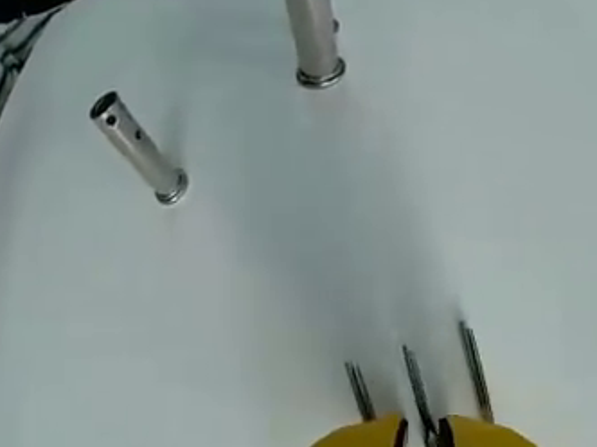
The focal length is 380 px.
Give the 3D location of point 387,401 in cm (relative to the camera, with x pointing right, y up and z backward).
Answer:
(2.9, -6.2, -12.0)

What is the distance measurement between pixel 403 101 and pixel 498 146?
0.052 meters

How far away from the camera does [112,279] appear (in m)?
0.173

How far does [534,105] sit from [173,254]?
19.0 cm

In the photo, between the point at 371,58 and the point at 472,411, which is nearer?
the point at 472,411

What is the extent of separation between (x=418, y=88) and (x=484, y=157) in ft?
0.171

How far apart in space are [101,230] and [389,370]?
0.161m

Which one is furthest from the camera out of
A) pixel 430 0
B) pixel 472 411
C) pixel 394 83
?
pixel 430 0

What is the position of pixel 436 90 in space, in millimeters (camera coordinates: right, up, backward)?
(66, 69, -176)

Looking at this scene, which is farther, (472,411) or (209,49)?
(209,49)

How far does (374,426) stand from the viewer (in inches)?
3.76

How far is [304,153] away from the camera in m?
0.175

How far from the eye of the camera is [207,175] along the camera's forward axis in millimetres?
184

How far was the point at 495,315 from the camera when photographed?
0.403 ft

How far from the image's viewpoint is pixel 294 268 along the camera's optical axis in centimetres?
15.1

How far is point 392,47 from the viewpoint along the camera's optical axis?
19.8cm

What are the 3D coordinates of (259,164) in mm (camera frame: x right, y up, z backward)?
(-19, 28, -179)

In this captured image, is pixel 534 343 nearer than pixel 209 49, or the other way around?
pixel 534 343

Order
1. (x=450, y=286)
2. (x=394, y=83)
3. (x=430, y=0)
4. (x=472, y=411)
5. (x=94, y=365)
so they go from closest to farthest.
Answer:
(x=472, y=411) → (x=450, y=286) → (x=94, y=365) → (x=394, y=83) → (x=430, y=0)

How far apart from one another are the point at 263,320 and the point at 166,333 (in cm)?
4.6

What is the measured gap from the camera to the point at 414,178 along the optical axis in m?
0.156

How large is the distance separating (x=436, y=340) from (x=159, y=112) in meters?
0.198

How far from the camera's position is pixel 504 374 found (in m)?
0.112
